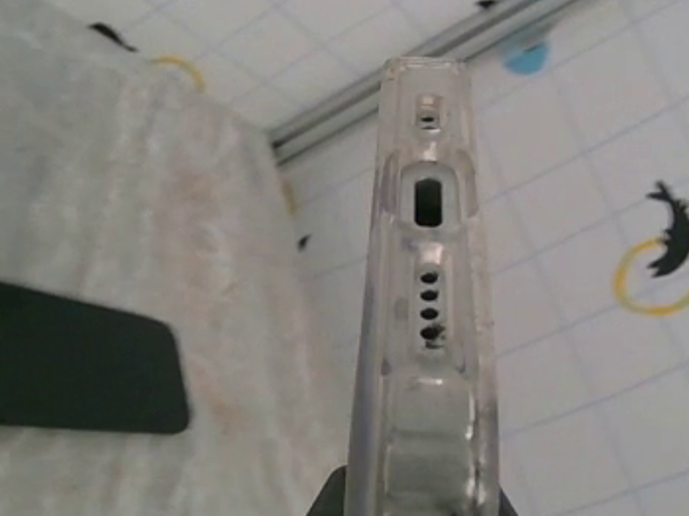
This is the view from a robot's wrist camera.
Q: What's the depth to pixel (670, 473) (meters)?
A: I'd estimate 0.613 m.
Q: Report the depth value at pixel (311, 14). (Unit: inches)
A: Around 27.1 in.
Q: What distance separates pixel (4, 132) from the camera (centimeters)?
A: That's 47.2 cm.
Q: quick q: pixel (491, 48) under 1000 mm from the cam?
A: Yes
